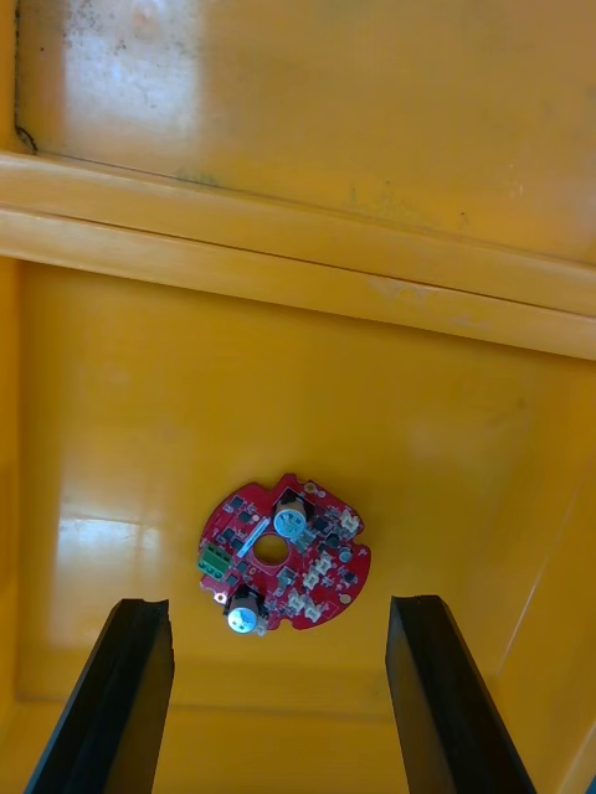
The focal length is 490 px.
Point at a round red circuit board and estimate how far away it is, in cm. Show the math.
Location: (283, 555)
Edge pixels: (216, 510), (350, 604)
Size in pixels = √((350 − 216)² + (604 − 510)²) = 164 px
Actual size ≈ 9.1 cm
Distance from the camera = focal length × actual size / size in pixels = 490 × 9.1 / 164 = 27.2 cm
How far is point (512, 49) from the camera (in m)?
0.20
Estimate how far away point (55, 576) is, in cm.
26.9
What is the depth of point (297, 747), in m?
0.30
